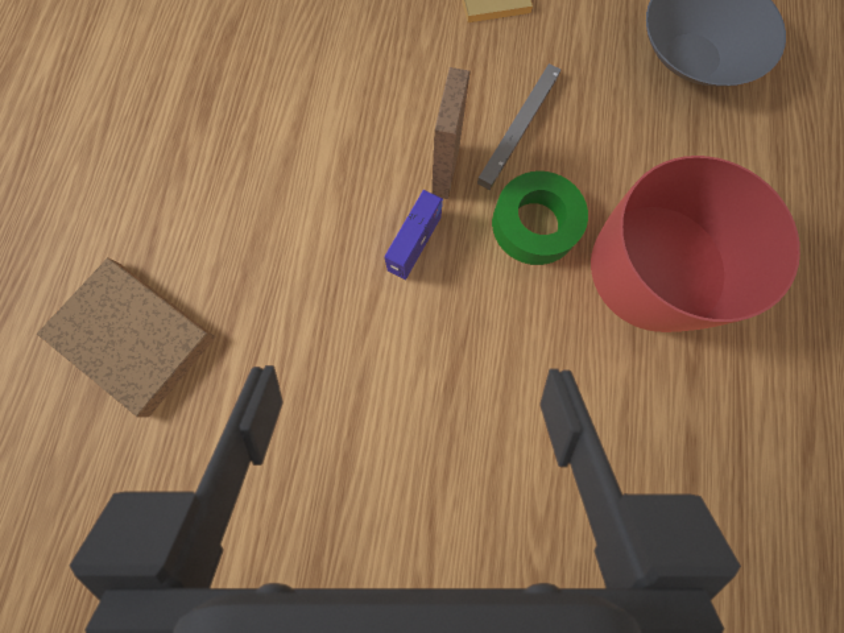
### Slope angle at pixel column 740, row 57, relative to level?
about 39°

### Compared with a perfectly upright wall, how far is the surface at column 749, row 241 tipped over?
about 6°

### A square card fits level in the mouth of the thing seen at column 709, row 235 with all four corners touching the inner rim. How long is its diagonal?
about 9.6 cm

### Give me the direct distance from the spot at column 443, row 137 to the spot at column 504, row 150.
about 8.2 cm

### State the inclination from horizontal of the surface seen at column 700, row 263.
about 0°

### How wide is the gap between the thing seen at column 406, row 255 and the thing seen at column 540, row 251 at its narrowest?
about 3.6 cm

